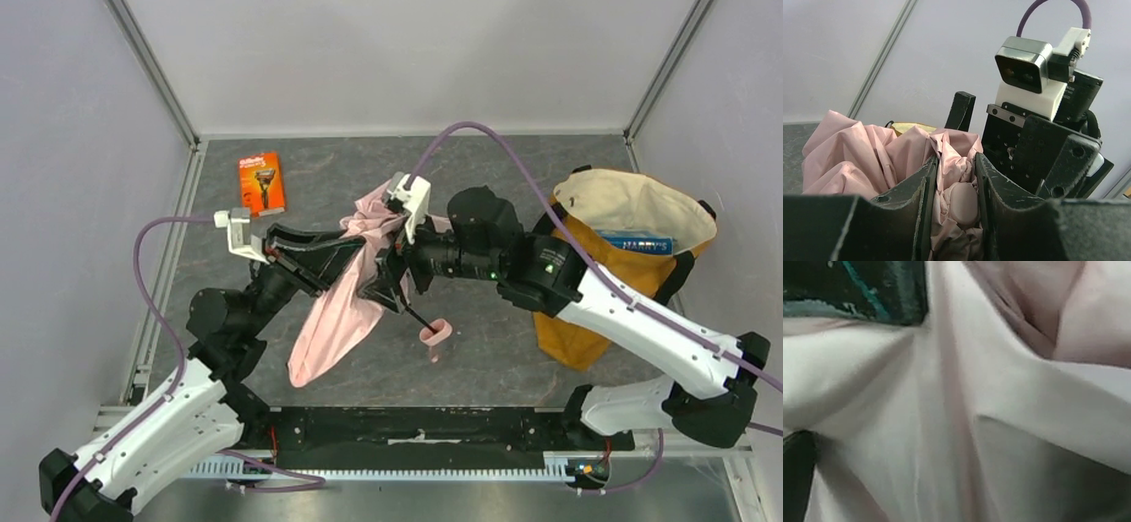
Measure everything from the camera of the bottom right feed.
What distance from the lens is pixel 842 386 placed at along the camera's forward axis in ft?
0.37

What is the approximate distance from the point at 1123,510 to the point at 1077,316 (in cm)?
4.6

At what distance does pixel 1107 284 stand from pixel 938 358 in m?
0.03

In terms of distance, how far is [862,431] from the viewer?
0.396ft

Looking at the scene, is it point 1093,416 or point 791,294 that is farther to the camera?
point 791,294

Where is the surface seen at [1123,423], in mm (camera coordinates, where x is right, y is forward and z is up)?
(25, 80, -5)

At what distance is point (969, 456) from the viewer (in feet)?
0.34

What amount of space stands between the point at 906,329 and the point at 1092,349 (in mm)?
34

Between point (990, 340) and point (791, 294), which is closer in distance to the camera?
point (990, 340)

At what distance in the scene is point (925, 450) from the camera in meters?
0.11

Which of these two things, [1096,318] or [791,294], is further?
[791,294]

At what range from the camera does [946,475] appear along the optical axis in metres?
0.11

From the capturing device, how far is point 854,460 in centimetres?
12.9

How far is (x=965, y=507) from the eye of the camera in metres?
0.11

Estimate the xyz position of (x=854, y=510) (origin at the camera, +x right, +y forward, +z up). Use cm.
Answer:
(-2.6, 13.8, -3.0)

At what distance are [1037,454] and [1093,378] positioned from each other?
0.077 feet

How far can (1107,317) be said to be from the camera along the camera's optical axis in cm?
9.2

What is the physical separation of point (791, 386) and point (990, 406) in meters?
0.05

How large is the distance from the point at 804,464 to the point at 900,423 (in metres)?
0.04

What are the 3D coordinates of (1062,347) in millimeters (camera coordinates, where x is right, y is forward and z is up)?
(19, 96, 8)

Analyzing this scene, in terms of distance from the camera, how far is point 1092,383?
0.08 m
